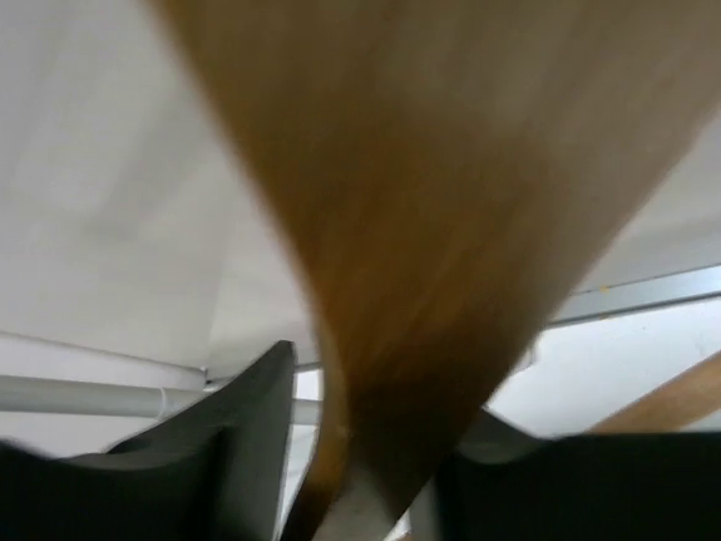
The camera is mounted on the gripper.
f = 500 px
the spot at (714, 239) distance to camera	0.314 m.
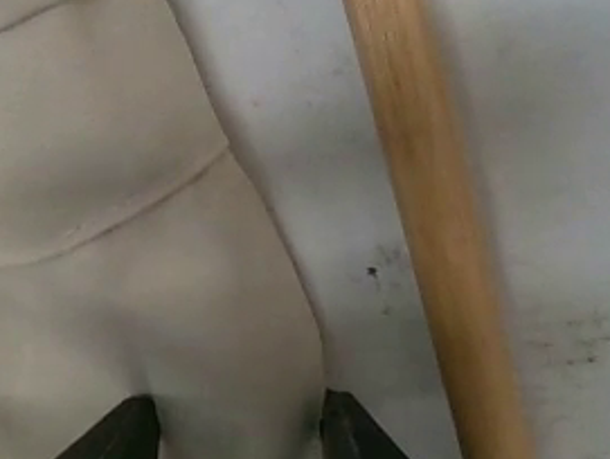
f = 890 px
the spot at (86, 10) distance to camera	0.138 m.
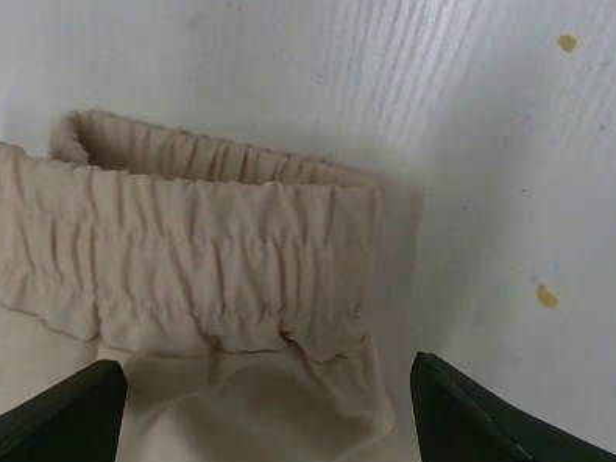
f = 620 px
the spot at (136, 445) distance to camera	0.155 m.
